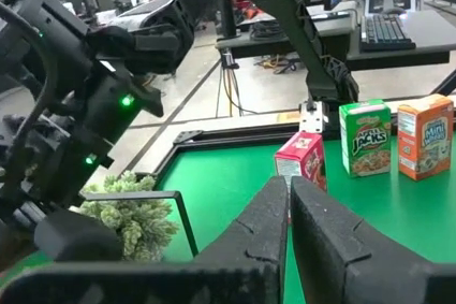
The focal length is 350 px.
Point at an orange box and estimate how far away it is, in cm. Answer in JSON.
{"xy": [426, 115], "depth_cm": 51.9}
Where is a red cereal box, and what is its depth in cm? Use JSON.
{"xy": [299, 157], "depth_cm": 45.9}
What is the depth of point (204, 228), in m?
0.55
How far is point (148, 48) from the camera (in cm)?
30.2
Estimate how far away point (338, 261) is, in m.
0.06
